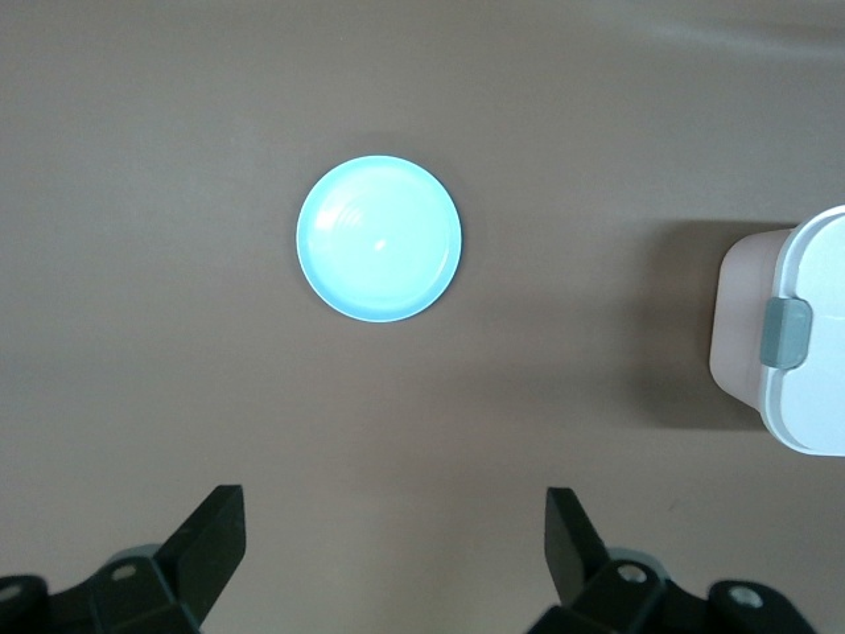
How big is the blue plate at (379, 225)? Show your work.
Physical size ~ 18.7 cm
Edge pixels: (379, 156), (379, 321)
Size in the image = 321 - 156 = 165 px
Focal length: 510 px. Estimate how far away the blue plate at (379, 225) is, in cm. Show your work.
Distance from the camera = focal length * physical size / size in the image = 510 * 18.7 / 165 = 57.8 cm
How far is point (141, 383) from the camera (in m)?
0.61
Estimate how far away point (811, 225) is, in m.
0.46
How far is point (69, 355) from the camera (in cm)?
60.5
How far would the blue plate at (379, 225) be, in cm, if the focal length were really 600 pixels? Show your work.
Distance from the camera = focal length * physical size / size in the image = 600 * 18.7 / 165 = 68.0 cm
